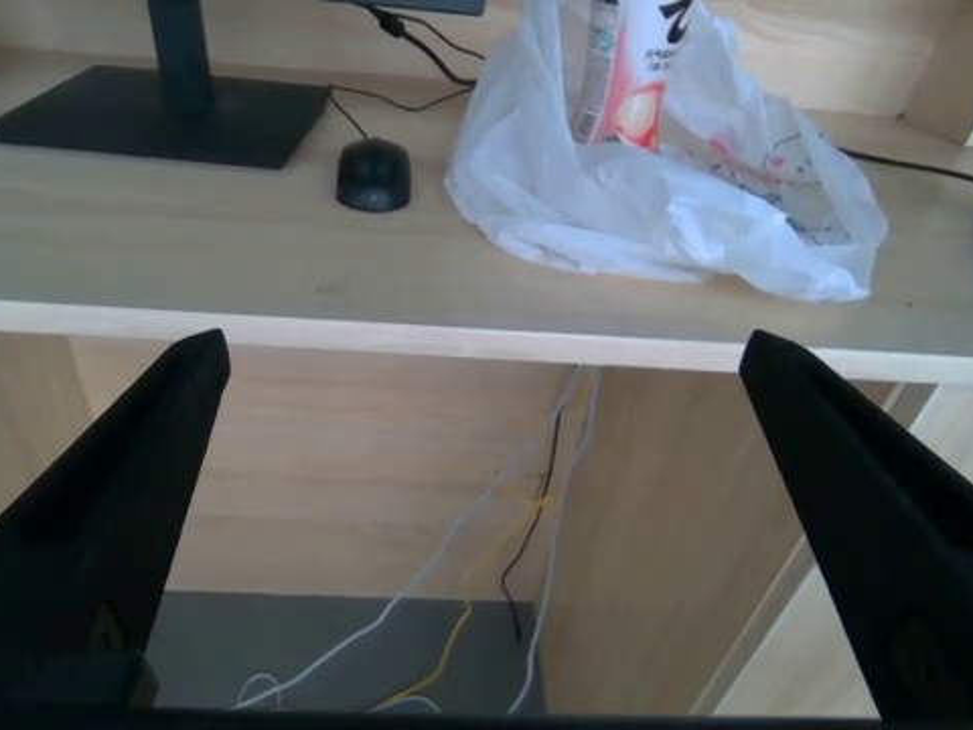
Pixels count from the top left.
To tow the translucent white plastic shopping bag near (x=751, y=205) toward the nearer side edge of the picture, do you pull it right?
Yes.
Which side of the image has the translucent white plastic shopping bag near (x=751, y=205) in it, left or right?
Right.
